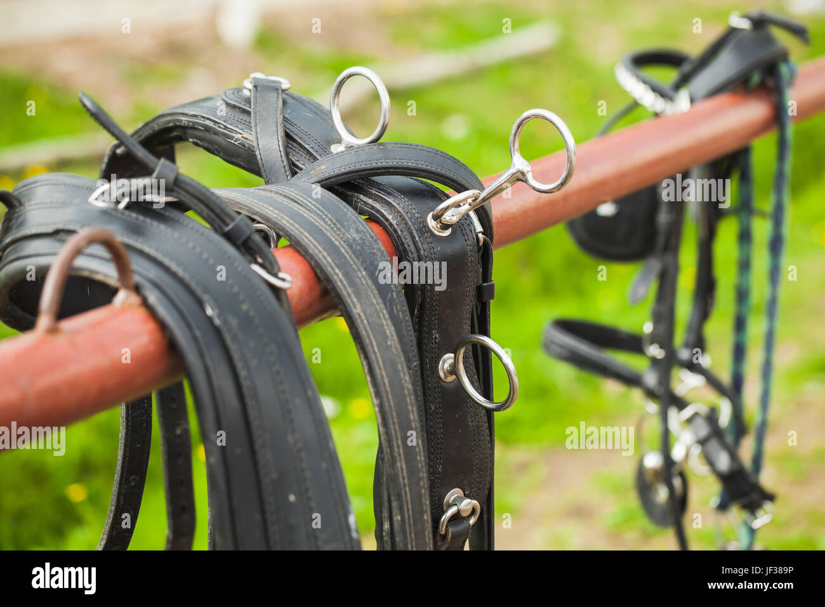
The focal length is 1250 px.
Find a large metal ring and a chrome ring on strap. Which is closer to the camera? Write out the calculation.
Large metal ring: at (337, 110), depth ~ 89.6 cm
Chrome ring on strap: at (508, 178), depth ~ 80.6 cm
Depths: 80.6 < 89.6
Answer: chrome ring on strap
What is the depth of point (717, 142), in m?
1.188
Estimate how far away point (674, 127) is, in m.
1.141
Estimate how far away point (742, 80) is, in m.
1.274
